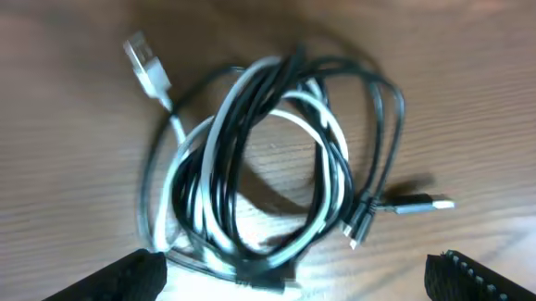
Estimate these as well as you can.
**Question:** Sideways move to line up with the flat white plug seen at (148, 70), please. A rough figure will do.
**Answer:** left 3 in

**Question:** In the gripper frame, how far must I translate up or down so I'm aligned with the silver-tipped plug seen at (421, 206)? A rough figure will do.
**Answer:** down 2 in

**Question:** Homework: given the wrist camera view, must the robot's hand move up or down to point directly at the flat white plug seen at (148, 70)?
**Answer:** up

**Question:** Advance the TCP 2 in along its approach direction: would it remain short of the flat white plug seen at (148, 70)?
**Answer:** yes

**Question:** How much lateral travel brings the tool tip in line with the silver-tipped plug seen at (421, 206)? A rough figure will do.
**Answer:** right 4 in

